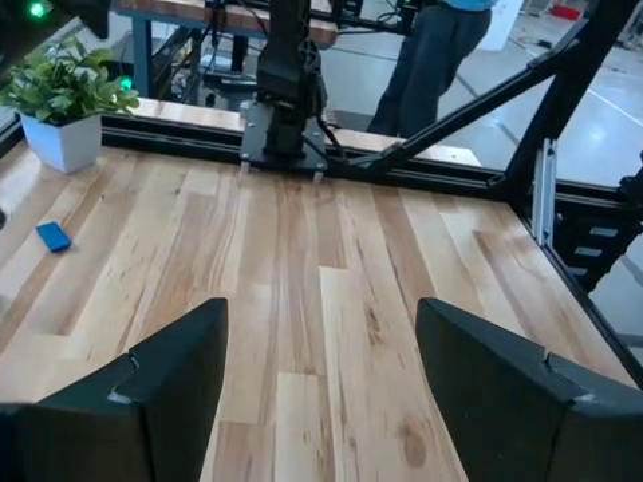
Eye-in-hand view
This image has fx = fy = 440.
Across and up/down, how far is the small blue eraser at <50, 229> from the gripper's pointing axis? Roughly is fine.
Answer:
Left: 27 centimetres, then down: 8 centimetres.
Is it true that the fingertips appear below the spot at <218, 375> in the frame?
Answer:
No.
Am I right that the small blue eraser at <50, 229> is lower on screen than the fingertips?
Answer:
No.
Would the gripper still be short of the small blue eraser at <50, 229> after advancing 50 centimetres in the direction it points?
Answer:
No.
